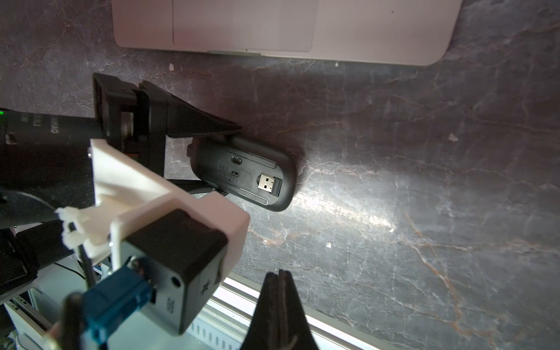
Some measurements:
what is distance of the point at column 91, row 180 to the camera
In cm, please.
roughly 11.0cm

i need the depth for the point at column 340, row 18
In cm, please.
roughly 13.7cm

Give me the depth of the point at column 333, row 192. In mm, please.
roughly 175mm

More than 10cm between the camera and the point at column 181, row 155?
yes

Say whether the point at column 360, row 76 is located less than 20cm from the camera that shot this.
yes

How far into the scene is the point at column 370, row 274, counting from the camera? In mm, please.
roughly 180mm

